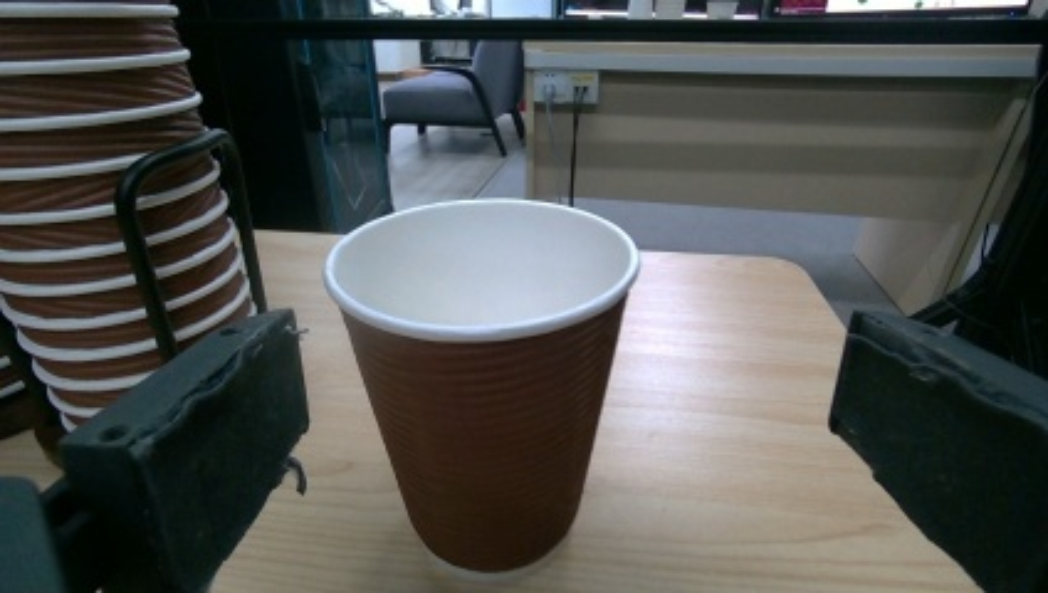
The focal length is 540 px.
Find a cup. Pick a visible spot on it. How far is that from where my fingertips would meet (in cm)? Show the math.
Where the fingertips would meet: at (565, 327), depth: about 11.2 cm
Cup: at (485, 408), depth: about 13.3 cm
Ahead = object depth - fingertip depth = 13.3 - 11.2 = 2.1 cm
Right of the fingertips: about -1.8 cm
Down from the fingertips: about 2.1 cm
Total distance = sqrt(ahead^2 + right^2 + down^2) = sqrt(2.1^2 + (-1.8)^2 + 2.1^2) = 3.5 cm
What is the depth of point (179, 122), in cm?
19.8
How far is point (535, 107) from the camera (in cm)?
147.8
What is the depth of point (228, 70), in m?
1.325
